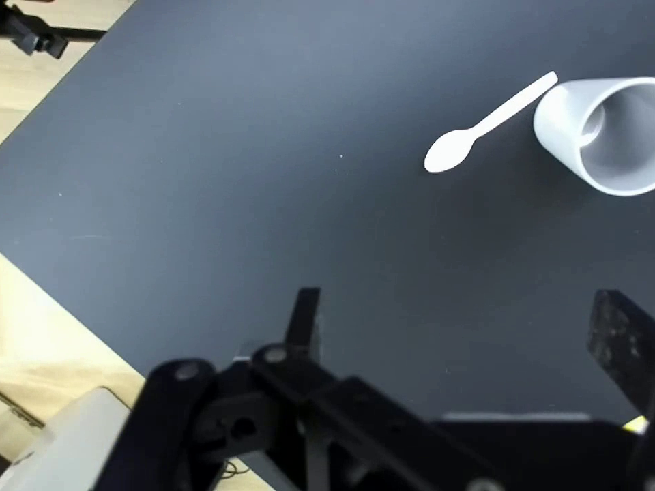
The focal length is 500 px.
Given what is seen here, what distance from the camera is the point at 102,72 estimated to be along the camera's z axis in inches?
19.51

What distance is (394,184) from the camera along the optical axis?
507 mm

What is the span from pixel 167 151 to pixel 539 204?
0.382 meters

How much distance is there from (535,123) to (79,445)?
5.103 ft

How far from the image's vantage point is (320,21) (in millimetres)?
457

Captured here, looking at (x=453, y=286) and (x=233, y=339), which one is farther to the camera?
(x=233, y=339)

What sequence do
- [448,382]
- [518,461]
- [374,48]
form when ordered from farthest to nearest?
1. [448,382]
2. [374,48]
3. [518,461]

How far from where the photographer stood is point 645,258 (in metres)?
0.513

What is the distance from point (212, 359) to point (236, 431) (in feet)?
1.696

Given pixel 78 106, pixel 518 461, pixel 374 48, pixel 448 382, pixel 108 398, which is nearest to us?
pixel 518 461

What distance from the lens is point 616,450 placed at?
84 mm

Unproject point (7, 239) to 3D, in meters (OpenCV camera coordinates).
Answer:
(-0.345, -0.007, 0.573)

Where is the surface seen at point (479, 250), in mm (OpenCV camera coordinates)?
(163, 5, 524)

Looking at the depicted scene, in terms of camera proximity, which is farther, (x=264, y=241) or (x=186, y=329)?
(x=186, y=329)

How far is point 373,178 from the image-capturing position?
1.663ft

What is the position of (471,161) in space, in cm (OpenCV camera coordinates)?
(14.4, -8.4, 49.0)

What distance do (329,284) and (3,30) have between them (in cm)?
40.1

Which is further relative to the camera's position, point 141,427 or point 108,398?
point 108,398

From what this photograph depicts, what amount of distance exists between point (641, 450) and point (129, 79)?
1.704 ft

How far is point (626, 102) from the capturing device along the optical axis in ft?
1.372

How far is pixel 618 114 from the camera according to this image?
0.438 metres

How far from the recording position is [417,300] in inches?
21.84

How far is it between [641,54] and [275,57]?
0.338m
